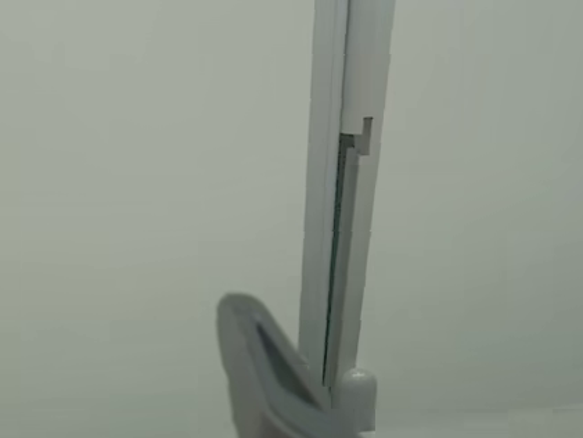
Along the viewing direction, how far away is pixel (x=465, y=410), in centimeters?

80.6 centimeters

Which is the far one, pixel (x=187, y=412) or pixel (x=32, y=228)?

pixel (x=187, y=412)

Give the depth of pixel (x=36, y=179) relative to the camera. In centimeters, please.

56.5 centimeters

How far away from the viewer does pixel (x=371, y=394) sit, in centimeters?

75.6 centimeters

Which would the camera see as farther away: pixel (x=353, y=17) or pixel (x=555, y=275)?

pixel (x=555, y=275)

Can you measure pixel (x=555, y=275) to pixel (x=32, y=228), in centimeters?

53.4 centimeters

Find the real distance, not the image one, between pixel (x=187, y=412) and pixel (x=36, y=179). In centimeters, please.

29.0 centimeters

